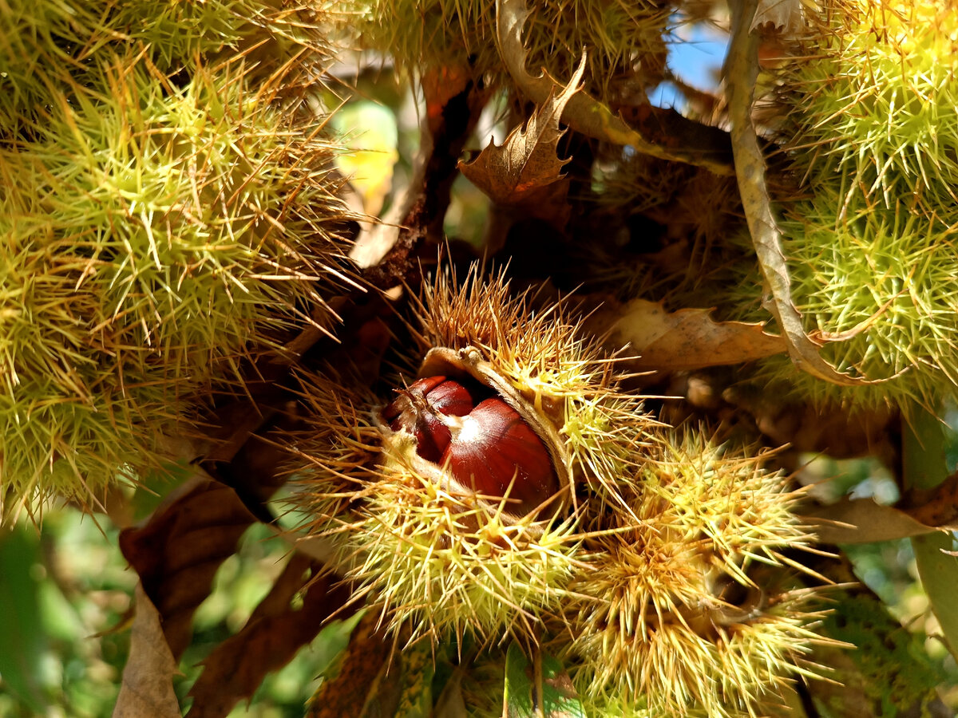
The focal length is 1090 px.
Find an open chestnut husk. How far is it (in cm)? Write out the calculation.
Pixel: (478, 434)
Edge pixels: (415, 382), (560, 502)
Size in the image = sqrt((560 - 415)**2 + (502 - 382)**2) = 188 px
True size ~ 4.0 cm
Depth = focal length * true size / size in the image = 1090 * 4.0 / 188 = 23.2 cm
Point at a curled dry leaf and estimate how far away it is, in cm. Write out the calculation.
Pixel: (684, 337)
Edge pixels: (594, 325), (784, 350)
Size in the image = sqrt((784 - 594)**2 + (350 - 325)**2) = 192 px
True size ~ 4.3 cm
Depth = focal length * true size / size in the image = 1090 * 4.3 / 192 = 24.4 cm
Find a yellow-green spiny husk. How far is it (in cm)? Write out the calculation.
Pixel: (440, 522)
Edge pixels: (385, 617), (564, 313)
Size in the image = sqrt((564 - 385)**2 + (617 - 313)**2) = 353 px
True size ~ 7.2 cm
Depth = focal length * true size / size in the image = 1090 * 7.2 / 353 = 22.2 cm
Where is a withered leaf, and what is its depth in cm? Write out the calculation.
Pixel: (185, 550)
Edge pixels: (169, 648), (211, 479)
Size in the image = sqrt((211 - 169)**2 + (648 - 479)**2) = 174 px
True size ~ 4.0 cm
Depth = focal length * true size / size in the image = 1090 * 4.0 / 174 = 25.1 cm
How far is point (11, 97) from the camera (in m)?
0.19
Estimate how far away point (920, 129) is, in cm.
21.8
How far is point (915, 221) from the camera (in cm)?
22.5
